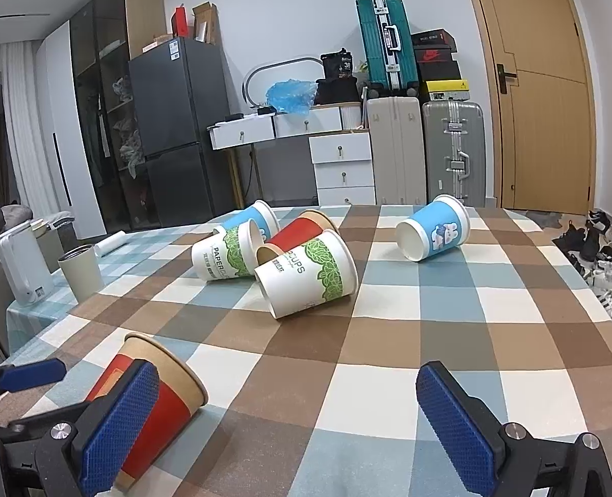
<question>Out of the checked tablecloth near (375,385) and pixel (206,217), which is closer in?</question>
<answer>the checked tablecloth near (375,385)</answer>
<question>Which is closer to where the photo was taken from, pixel (356,154) or pixel (88,290)?</question>
<answer>pixel (88,290)</answer>
<question>Say the depth of pixel (392,108). A rough figure will do.</question>
<answer>5 ft</answer>
<question>Which is at less depth: pixel (271,18) or pixel (388,353)?</question>
<answer>pixel (388,353)</answer>
